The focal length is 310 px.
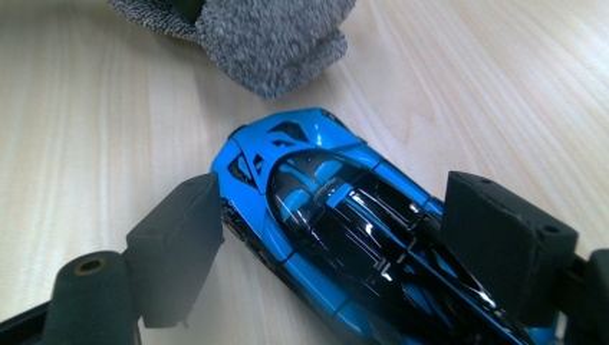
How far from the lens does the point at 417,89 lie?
0.605 ft

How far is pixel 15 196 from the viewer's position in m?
0.151

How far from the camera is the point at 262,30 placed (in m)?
0.139

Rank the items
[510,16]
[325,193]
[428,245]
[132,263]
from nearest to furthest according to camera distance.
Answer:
[132,263]
[428,245]
[325,193]
[510,16]

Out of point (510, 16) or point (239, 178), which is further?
point (510, 16)

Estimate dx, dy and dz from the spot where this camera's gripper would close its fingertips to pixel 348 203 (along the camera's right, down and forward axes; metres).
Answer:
(0.008, 0.005, 0.004)

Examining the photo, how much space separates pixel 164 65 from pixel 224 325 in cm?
15.7

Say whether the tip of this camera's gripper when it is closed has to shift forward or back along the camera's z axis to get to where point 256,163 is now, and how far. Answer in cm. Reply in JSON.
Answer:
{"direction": "forward", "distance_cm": 2.0}

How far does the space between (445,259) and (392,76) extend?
0.131 meters

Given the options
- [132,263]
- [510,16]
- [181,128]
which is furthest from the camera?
[510,16]

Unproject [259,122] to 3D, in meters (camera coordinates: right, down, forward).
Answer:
(-0.021, -0.023, 0.146)

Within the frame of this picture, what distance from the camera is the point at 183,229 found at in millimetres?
69

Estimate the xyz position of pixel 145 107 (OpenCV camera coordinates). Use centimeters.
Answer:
(-9.1, -3.7, 17.9)

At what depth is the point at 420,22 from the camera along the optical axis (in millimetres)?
215

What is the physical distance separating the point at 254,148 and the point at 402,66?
0.115m

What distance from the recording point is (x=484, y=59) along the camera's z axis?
7.76 inches

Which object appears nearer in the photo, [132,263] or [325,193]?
[132,263]

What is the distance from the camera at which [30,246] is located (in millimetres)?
139

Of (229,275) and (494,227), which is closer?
(494,227)

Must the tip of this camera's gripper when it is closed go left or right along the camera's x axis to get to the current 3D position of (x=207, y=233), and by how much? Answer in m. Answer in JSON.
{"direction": "left", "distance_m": 0.034}

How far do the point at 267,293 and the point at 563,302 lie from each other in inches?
3.86

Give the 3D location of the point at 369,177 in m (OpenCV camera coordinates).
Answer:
(0.026, 0.002, 0.121)

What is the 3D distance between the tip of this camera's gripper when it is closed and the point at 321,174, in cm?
1.4

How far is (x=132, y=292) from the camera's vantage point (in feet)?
0.208

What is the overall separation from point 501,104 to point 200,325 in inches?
7.61

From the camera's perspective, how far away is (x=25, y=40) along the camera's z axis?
20.7 centimetres
